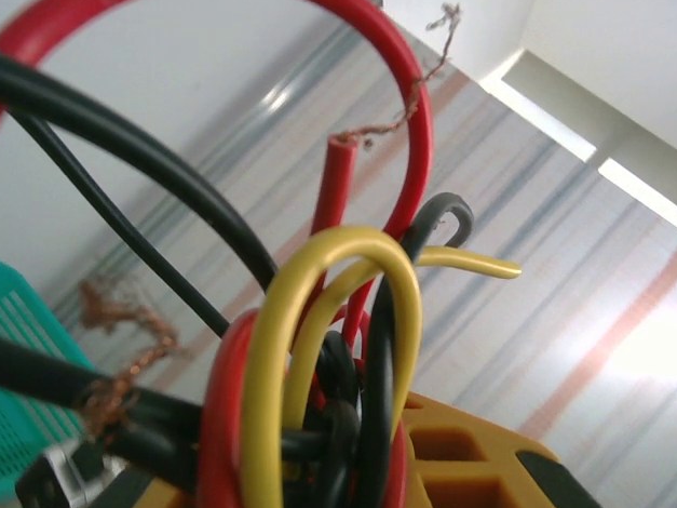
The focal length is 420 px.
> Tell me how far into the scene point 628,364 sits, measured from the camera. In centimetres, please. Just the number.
70.8
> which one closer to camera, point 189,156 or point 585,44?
point 189,156
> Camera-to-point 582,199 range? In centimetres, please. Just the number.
76.8
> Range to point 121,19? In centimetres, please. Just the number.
58.1
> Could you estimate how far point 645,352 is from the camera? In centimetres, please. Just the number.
70.8
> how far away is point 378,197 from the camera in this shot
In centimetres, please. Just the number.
82.0
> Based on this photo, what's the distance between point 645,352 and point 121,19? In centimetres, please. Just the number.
96.9
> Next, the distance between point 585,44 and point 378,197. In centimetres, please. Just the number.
156.1
